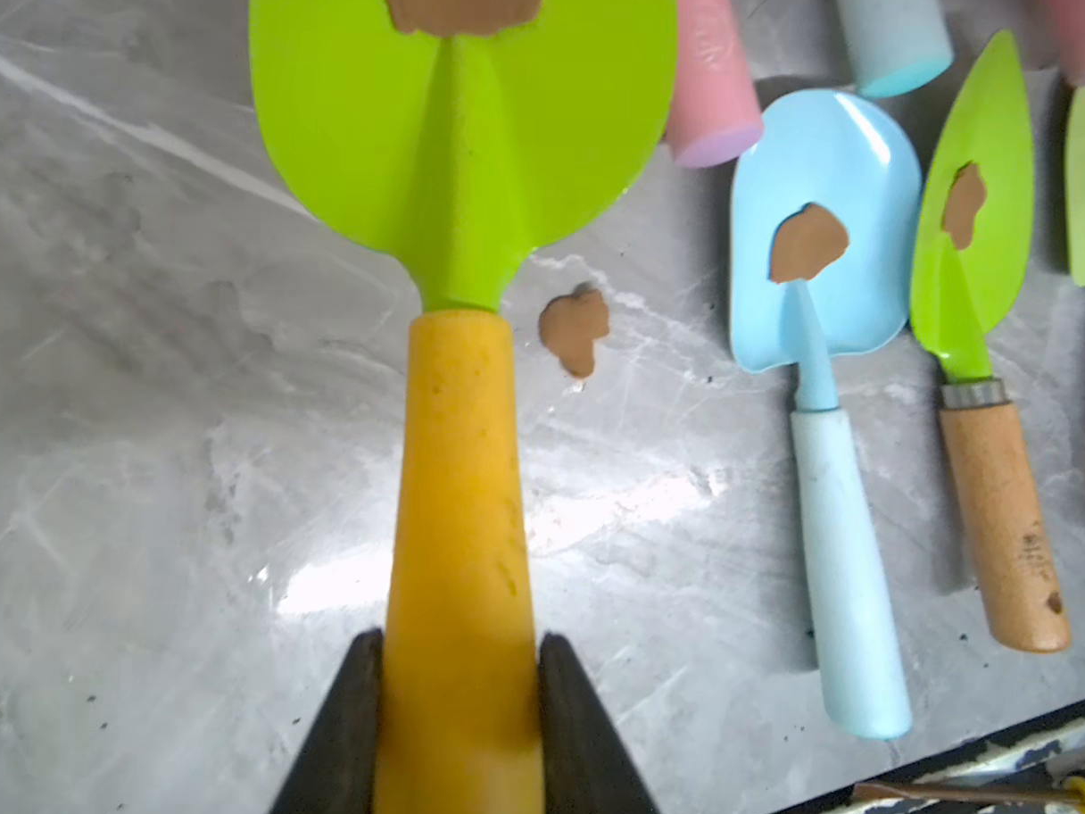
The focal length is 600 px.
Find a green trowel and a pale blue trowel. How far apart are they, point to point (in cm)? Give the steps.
Green trowel: pixel (974, 219), depth ≈ 22.1 cm
Pale blue trowel: pixel (832, 155), depth ≈ 20.1 cm
Difference in the image plane ≈ 6.7 cm
Depth difference = 22.1 − 20.1 = 2.0 cm
Distance = √(difference in the image plane² + depth difference²) = √(6.7² + 2.0²) = 7.0 cm
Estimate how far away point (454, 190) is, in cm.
10.1
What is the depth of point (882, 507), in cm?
22.9
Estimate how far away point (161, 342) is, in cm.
18.2
